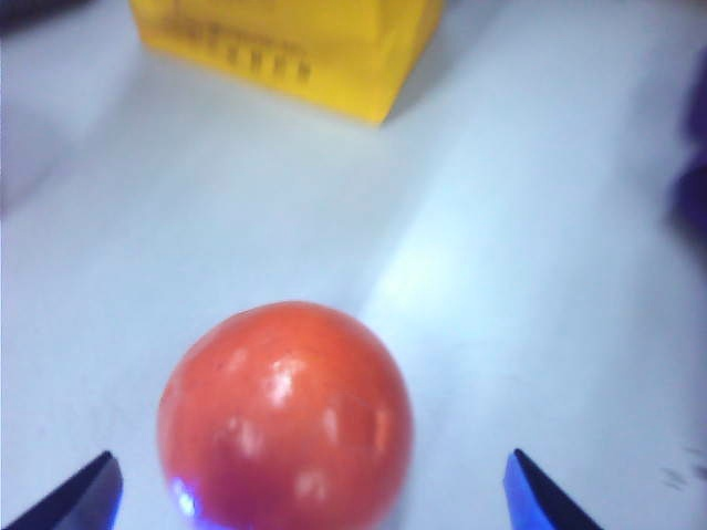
The orange near 286,419 is at a depth of 5.4 in.
Pixel 105,239 lies at a distance from the orange near 286,419 of about 6.3 in.
When pixel 521,30 and pixel 590,356 are compared by camera distance, the farther is pixel 521,30.
In this image, the depth of pixel 349,300 is roughly 9.0 in.
